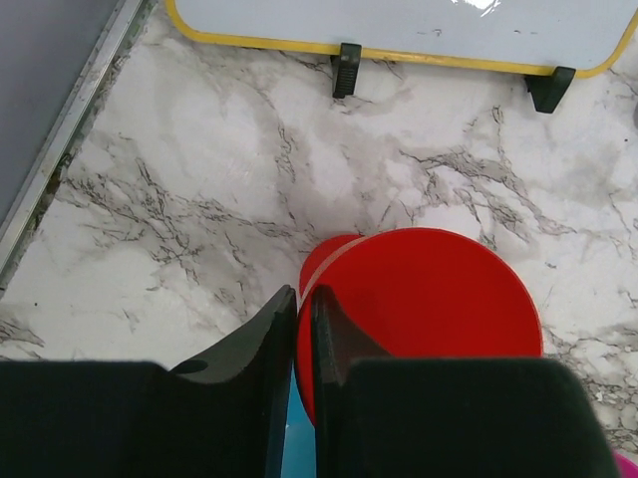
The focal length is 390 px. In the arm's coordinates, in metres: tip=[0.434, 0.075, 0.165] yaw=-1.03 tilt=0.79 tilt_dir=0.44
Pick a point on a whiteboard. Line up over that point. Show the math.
Whiteboard: at (514, 35)
Where the gripper would land: (303, 292)
Offset right in the image ≈ 0.144 m
Offset up in the image ≈ 0.143 m
Image right, in the arm's axes = (cos(yaw), sin(yaw)) = (cos(-1.03), sin(-1.03)) = (0.515, -0.857)
Image up, in the arm's axes = (-sin(yaw), cos(yaw)) = (0.857, 0.515)
Move = offset right · image right + offset up · image up = 0.144 · (0.515, -0.857) + 0.143 · (0.857, 0.515) = (0.197, -0.050) m
Goal = tip + move = (0.434, 0.075) + (0.197, -0.050) = (0.631, 0.025) m
Length of the move = √(0.197² + (-0.050)²) = 0.203 m
Lined up already (within 0.02 m)? 0.203 ≥ 0.02, so no
